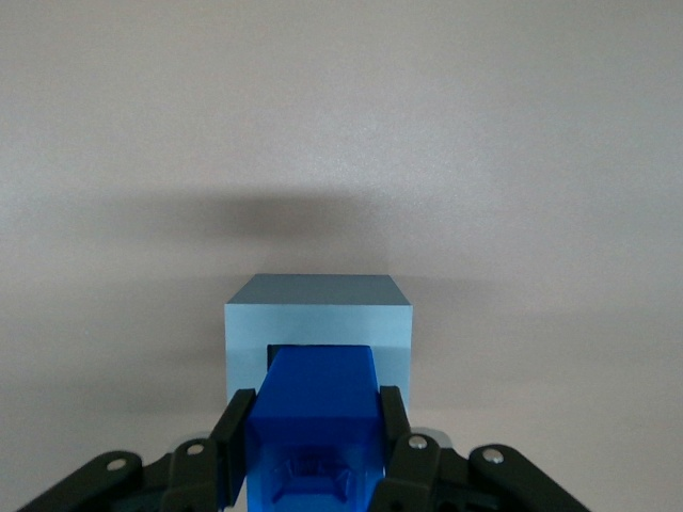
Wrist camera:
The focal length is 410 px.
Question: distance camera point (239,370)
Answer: Looks like 20.2 cm.

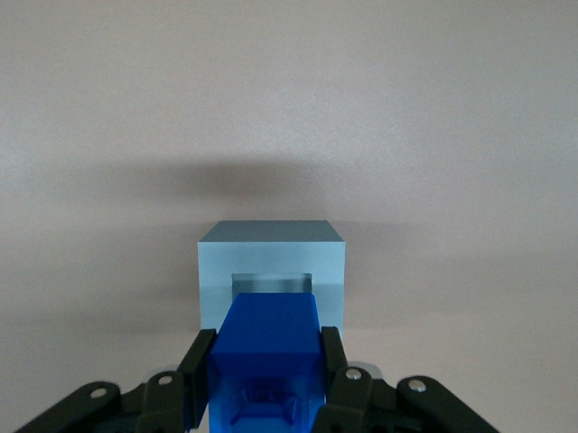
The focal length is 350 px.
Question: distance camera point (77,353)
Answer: Looks like 30.0 cm.

